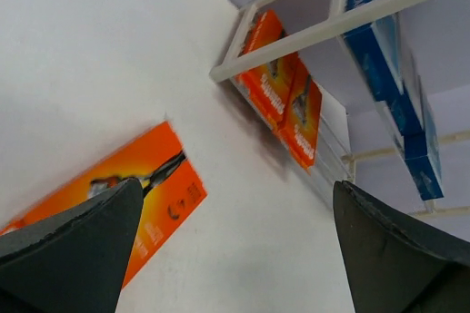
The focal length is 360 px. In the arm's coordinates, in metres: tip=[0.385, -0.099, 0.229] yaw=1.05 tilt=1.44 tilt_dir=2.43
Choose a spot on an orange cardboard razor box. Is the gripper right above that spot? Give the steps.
Orange cardboard razor box: at (155, 159)
Going straight down, the gripper lands at: (9, 238)
Gap right in the image ≈ 0.099 m
Gap up in the image ≈ 0.094 m
Image right, in the arm's axes = (cos(yaw), sin(yaw)) = (cos(1.05), sin(1.05)) = (0.498, 0.867)
Image up, in the arm's axes = (-sin(yaw), cos(yaw)) = (-0.867, 0.498)
Move = gap right × image right + gap up × image up = 0.099 × (0.498, 0.867) + 0.094 × (-0.867, 0.498) = (-0.032, 0.133) m
Goal = tip + move = (0.385, -0.099) + (-0.032, 0.133) = (0.353, 0.034) m
Distance to move = √((-0.032)² + 0.133²) = 0.137 m
Lined up (within 0.02 m)? 0.137 ≥ 0.02, so no
